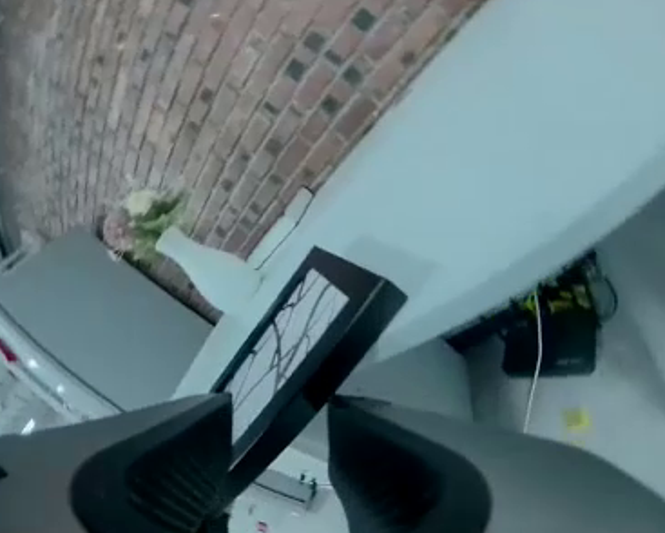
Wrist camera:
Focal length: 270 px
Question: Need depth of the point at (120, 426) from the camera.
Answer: ~0.051 metres

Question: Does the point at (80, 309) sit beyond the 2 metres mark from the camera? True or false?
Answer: False

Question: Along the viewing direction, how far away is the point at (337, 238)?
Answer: ~0.279 metres

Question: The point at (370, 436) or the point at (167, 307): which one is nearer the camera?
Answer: The point at (370, 436)

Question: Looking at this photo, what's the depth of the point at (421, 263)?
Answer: ~0.139 metres

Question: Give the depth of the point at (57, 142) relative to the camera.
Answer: ~0.710 metres

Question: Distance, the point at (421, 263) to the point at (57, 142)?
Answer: ~1.403 metres

